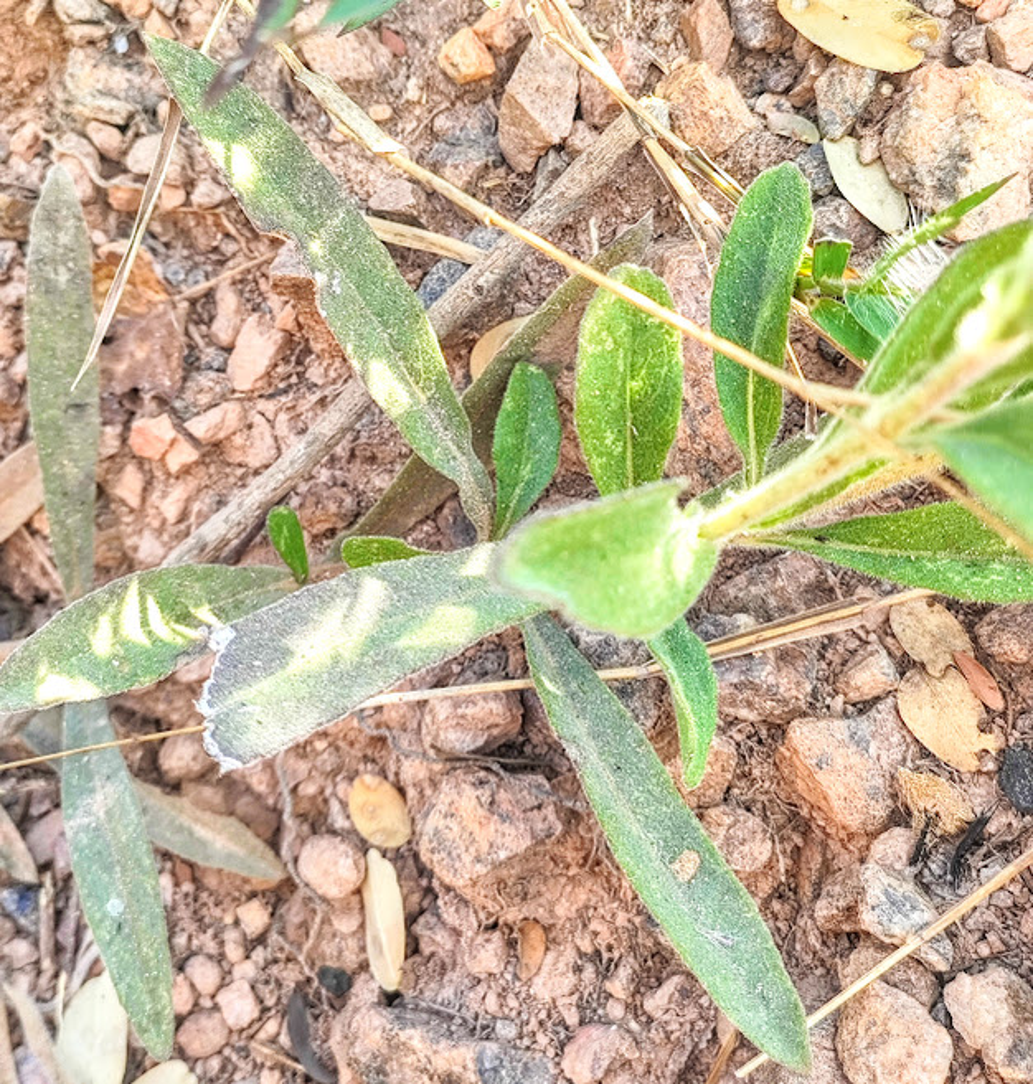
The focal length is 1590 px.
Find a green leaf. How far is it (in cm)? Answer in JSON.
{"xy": [335, 269], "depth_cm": 19.5}
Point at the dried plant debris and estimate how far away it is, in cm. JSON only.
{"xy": [383, 921], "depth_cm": 21.4}
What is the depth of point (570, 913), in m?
0.209
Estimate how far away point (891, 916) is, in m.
0.191
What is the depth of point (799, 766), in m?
0.200
